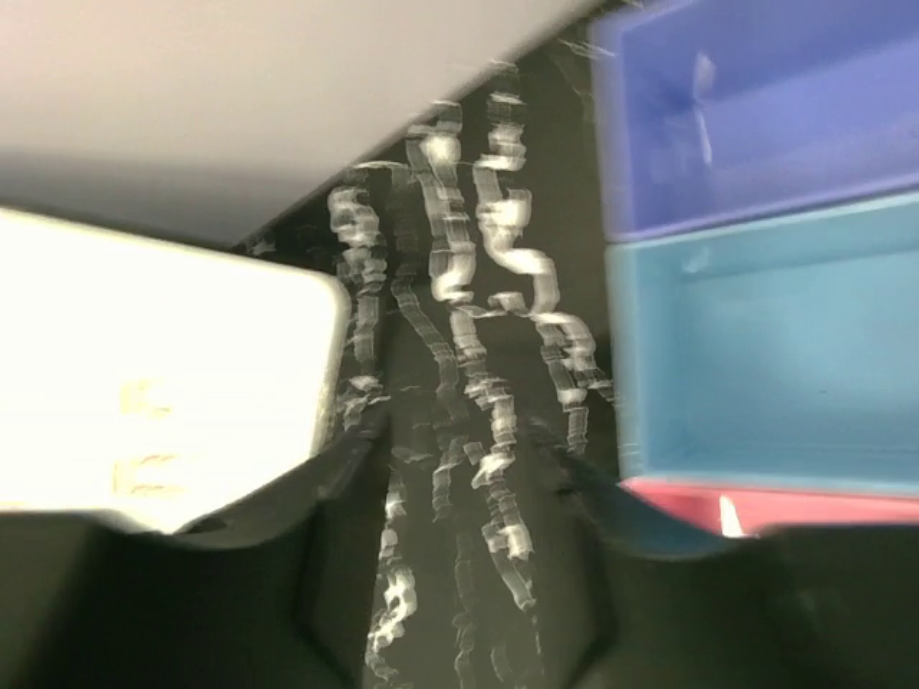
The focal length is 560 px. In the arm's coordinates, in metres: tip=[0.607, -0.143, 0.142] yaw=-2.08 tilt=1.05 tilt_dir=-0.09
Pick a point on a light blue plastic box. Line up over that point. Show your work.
Light blue plastic box: pixel (776, 359)
Spot straight below the gripper: (615, 405)
Offset right in the picture ~ 0.064 m
Offset up in the picture ~ 0.020 m
Picture right, in the arm's axes = (cos(yaw), sin(yaw)) = (cos(-2.08), sin(-2.08)) = (-0.487, -0.873)
Picture up, in the arm's axes = (-sin(yaw), cos(yaw)) = (0.873, -0.487)
Move = offset right * picture right + offset up * picture up = 0.064 * (-0.487, -0.873) + 0.020 * (0.873, -0.487) = (-0.014, -0.066) m
Target = tip + move = (0.607, -0.143) + (-0.014, -0.066) = (0.593, -0.209) m
Distance to move = sqrt((-0.014)**2 + (-0.066)**2) = 0.067 m
Already lined up (within 0.02 m)? 0.067 >= 0.02, so no
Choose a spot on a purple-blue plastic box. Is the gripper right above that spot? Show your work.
Purple-blue plastic box: pixel (761, 129)
Spot straight below the gripper: (615, 405)
Offset right in the picture ~ 0.060 m
Offset up in the picture ~ 0.109 m
Picture right, in the arm's axes = (cos(yaw), sin(yaw)) = (cos(-2.08), sin(-2.08)) = (-0.487, -0.873)
Picture up, in the arm's axes = (-sin(yaw), cos(yaw)) = (0.873, -0.487)
Move = offset right * picture right + offset up * picture up = 0.060 * (-0.487, -0.873) + 0.109 * (0.873, -0.487) = (0.066, -0.105) m
Target = tip + move = (0.607, -0.143) + (0.066, -0.105) = (0.673, -0.248) m
Distance to move = sqrt(0.066**2 + (-0.105)**2) = 0.124 m
Lined up (within 0.02 m)? 0.124 >= 0.02, so no
